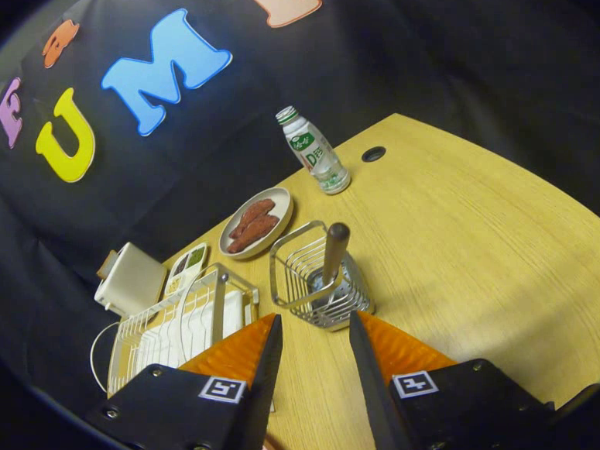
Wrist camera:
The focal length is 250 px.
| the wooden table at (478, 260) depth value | 8.4 in |
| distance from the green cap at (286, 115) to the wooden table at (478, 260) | 14.7 in |
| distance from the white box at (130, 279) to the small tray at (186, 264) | 6.8 in |
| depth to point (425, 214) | 12.3 in |
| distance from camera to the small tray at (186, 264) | 24.5 in |
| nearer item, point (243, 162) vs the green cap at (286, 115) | the green cap at (286, 115) |
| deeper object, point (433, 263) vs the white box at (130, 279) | the white box at (130, 279) |
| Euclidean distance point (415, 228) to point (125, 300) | 26.3 in |
